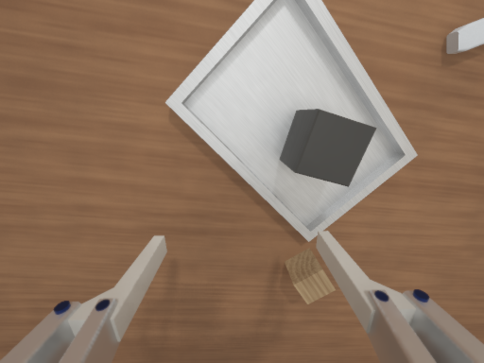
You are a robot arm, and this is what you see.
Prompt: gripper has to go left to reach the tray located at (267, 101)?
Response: no

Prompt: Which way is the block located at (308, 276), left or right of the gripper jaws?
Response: right

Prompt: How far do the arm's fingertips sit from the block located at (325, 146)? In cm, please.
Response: 8.0

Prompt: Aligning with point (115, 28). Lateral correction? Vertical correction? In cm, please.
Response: left: 8.4, then up: 13.0

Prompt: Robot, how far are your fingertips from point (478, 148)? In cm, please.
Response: 23.8

